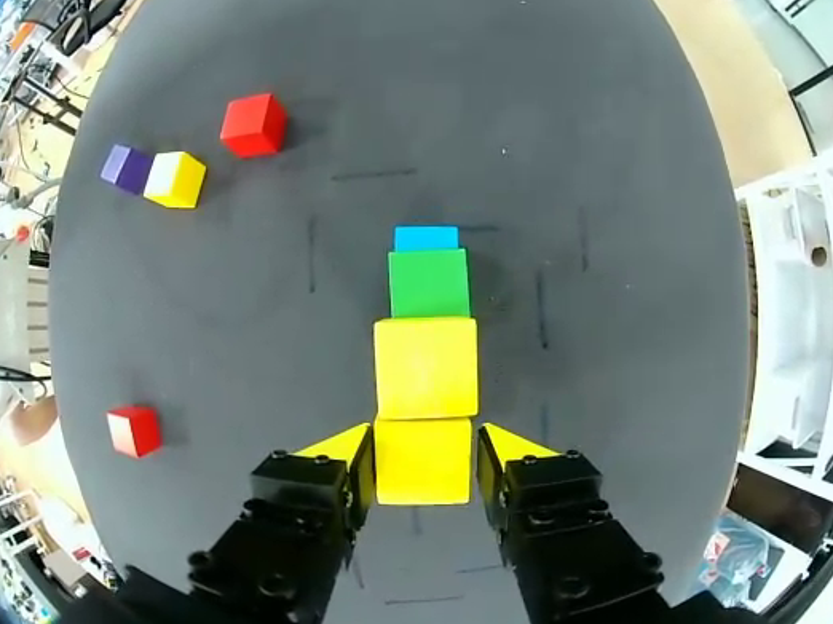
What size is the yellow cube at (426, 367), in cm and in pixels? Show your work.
Real size ~ 3.0 cm
Edge pixels: (376, 369), (476, 367)
Size in the image = sqrt((476 - 376)**2 + (369 - 367)**2) = 100 px
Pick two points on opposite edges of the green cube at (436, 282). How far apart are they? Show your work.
Real size ~ 3.0 cm
Edge pixels: (390, 284), (468, 282)
Size in the image = sqrt((468 - 390)**2 + (284 - 282)**2) = 78 px
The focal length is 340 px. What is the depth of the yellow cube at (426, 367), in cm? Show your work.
Distance = focal length * real size / size in the image = 340 * 3.0 / 100 = 10.2 cm
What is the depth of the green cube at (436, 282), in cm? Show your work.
Distance = focal length * real size / size in the image = 340 * 3.0 / 78 = 13.1 cm
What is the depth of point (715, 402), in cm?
19.8
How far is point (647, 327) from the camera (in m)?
0.195
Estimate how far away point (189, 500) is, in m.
0.173
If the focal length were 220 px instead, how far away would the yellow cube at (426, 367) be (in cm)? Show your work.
Distance = focal length * real size / size in the image = 220 * 3.0 / 100 = 6.6 cm
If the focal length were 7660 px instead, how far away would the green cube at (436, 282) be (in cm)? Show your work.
Distance = focal length * real size / size in the image = 7660 * 3.0 / 78 = 294.6 cm
